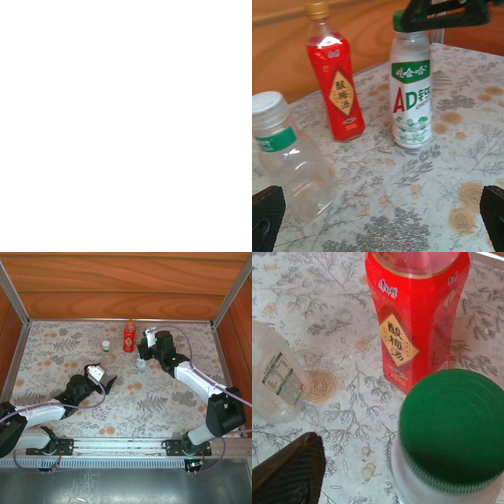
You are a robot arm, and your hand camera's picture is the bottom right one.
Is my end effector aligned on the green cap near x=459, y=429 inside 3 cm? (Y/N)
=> Y.
